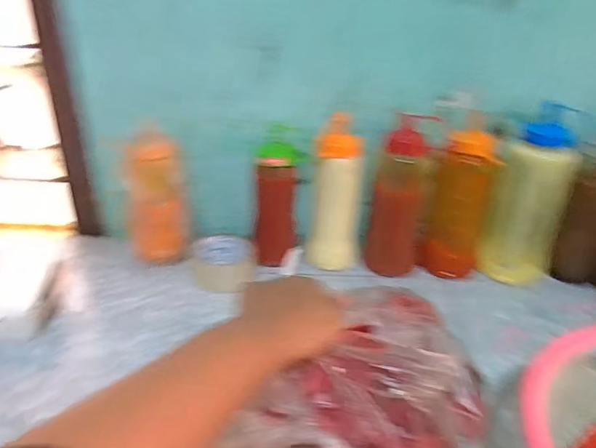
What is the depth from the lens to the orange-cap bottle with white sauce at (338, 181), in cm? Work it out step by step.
Edge pixels: (341, 112), (330, 270)
Physical size across the line of sight ≈ 22.3 cm
Size in pixels = sqrt((341 - 330)^2 + (270 - 112)^2) = 158 px
Focal length ≈ 460 px
Depth = focal length * physical size / size in pixels = 460 * 22.3 / 158 = 64.9 cm
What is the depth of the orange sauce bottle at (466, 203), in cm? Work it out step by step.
Edge pixels: (477, 129), (442, 278)
Physical size across the line of sight ≈ 21.8 cm
Size in pixels = sqrt((477 - 442)^2 + (278 - 129)^2) = 153 px
Depth = focal length * physical size / size in pixels = 460 * 21.8 / 153 = 65.5 cm
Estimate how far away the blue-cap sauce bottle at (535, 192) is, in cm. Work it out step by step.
Edge pixels: (558, 103), (503, 283)
Physical size across the line of sight ≈ 26.2 cm
Size in pixels = sqrt((558 - 503)^2 + (283 - 103)^2) = 188 px
Depth = focal length * physical size / size in pixels = 460 * 26.2 / 188 = 64.1 cm
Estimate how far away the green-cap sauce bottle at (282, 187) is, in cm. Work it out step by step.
Edge pixels: (282, 123), (269, 266)
Physical size across the line of sight ≈ 20.4 cm
Size in pixels = sqrt((282 - 269)^2 + (266 - 123)^2) = 144 px
Depth = focal length * physical size / size in pixels = 460 * 20.4 / 144 = 65.2 cm
